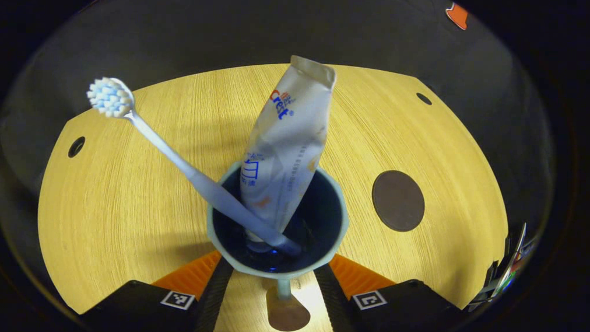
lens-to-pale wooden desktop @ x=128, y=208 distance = 16.8 centimeters
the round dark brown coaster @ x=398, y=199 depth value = 24.4 centimeters
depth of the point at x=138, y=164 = 20.3 centimeters
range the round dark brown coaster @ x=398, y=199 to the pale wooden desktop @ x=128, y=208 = 38.3 centimeters
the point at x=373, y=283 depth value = 8.1 centimeters
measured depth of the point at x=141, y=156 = 21.0 centimeters
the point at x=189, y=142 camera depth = 23.8 centimeters
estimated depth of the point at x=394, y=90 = 41.5 centimeters
